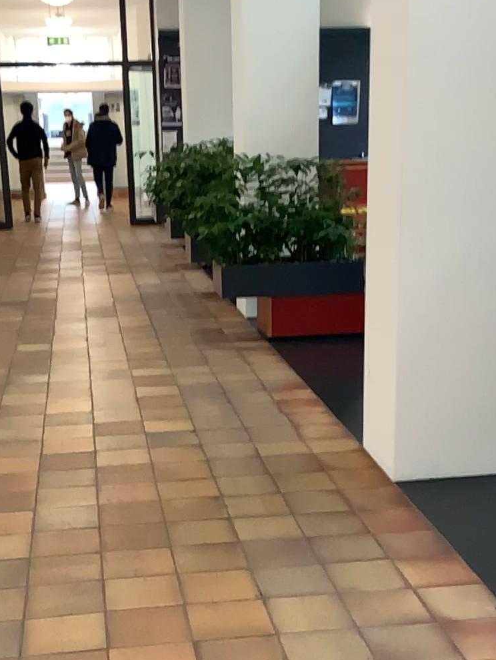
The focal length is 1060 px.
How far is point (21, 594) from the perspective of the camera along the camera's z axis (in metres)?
3.39

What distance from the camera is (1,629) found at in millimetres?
3154

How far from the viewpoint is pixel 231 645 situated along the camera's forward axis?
120 inches

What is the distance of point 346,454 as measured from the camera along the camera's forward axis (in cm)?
482

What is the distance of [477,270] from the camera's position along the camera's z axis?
4.36 meters

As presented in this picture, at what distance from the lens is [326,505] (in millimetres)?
4202

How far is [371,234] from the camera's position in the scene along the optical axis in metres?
4.34

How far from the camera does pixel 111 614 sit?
128 inches

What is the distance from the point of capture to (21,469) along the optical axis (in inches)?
182

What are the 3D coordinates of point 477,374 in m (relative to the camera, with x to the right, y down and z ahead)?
(0.96, 0.19, 4.46)

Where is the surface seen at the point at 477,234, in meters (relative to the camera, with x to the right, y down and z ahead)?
(0.92, -0.38, 4.34)
